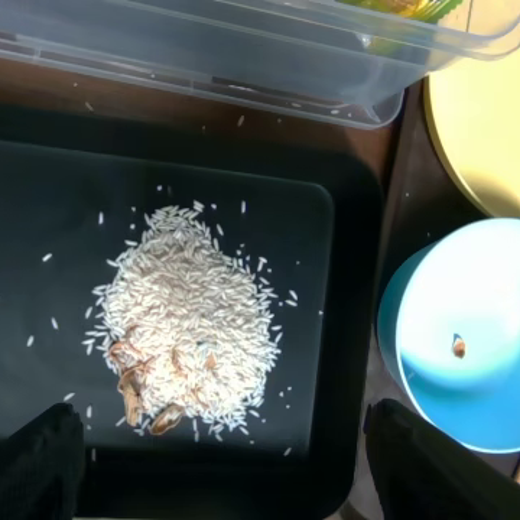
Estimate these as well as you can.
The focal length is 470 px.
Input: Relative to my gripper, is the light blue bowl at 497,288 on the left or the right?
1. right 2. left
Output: 1
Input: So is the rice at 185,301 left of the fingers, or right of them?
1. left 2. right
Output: 1
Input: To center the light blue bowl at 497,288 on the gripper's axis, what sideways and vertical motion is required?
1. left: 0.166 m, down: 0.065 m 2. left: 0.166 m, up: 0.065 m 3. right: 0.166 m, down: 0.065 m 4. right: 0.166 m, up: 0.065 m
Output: 3
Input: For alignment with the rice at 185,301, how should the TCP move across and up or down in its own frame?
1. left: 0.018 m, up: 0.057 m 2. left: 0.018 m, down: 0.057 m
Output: 2
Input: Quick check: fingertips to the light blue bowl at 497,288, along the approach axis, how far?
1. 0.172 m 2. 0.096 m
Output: 1
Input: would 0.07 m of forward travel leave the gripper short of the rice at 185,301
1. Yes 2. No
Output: 1
